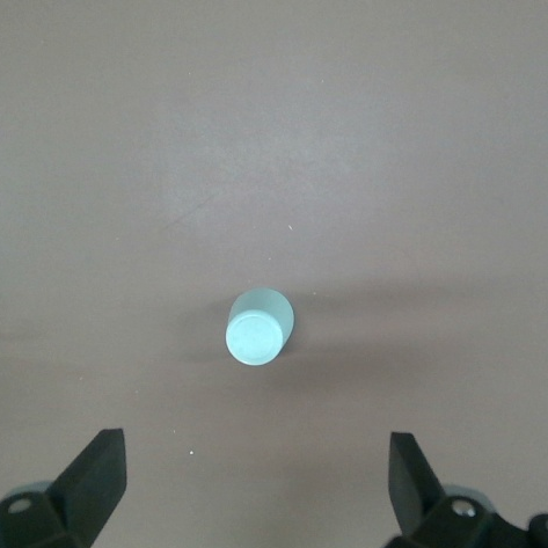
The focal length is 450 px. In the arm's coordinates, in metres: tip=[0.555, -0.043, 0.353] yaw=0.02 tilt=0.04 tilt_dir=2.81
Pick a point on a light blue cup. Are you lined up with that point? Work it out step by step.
Light blue cup: pixel (261, 315)
Where the gripper would land: (289, 299)
Offset right in the picture ≈ -0.025 m
Offset up in the picture ≈ -0.002 m
Picture right, in the arm's axes = (cos(yaw), sin(yaw)) = (cos(0.02), sin(0.02)) = (1.000, 0.020)
Picture up, in the arm's axes = (-sin(yaw), cos(yaw)) = (-0.020, 1.000)
Move = offset right × picture right + offset up × picture up = -0.025 × (1.000, 0.020) + (-0.002) × (-0.020, 1.000) = (-0.025, -0.003) m
Goal = tip + move = (0.555, -0.043) + (-0.025, -0.003) = (0.530, -0.046) m
Length of the move = √((-0.025)² + (-0.003)²) = 0.025 m
Lined up (within 0.02 m)? 0.025 ≥ 0.02, so no
